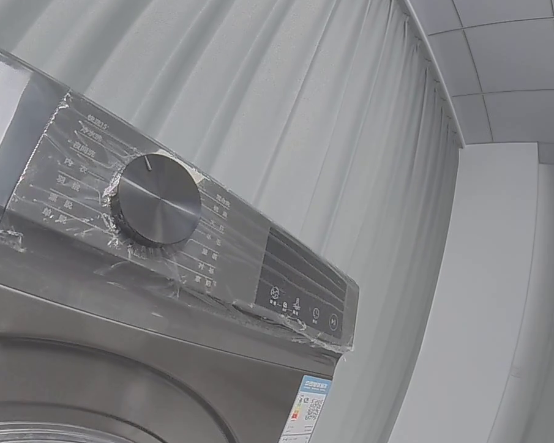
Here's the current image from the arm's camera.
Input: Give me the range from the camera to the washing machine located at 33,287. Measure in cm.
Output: I'd say 14.6 centimetres.
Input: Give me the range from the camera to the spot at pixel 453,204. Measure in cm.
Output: I'd say 258.8 centimetres.
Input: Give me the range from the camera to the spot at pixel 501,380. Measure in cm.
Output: I'd say 178.0 centimetres.
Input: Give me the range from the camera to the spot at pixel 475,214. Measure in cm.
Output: I'd say 244.0 centimetres.
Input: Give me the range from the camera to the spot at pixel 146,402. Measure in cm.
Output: I'd say 19.9 centimetres.
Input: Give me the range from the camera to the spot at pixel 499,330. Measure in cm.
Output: I'd say 194.9 centimetres.
